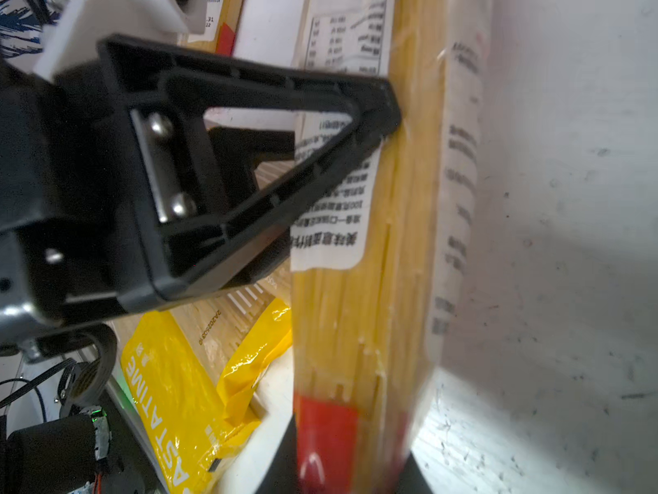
Q: Give me the range from the camera to point (x=118, y=463).
A) 27.4 cm
B) 49.4 cm
A: A)
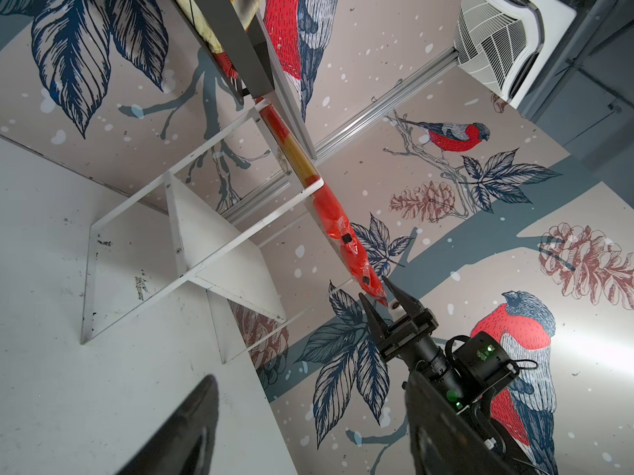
Q: Give me the range from the camera to point (x=362, y=43).
A) 96.5 cm
B) 143.2 cm
C) 65.0 cm
D) 43.8 cm
A: C)
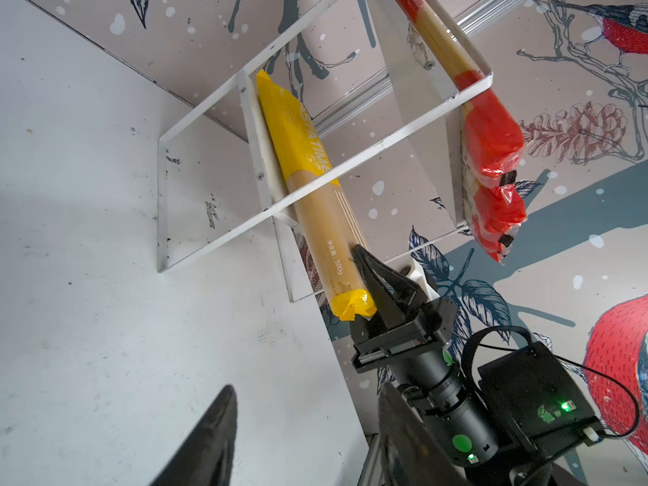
Q: Give me the range from the camera to point (x=279, y=270).
A) 55.9 cm
B) 37.8 cm
A: A)
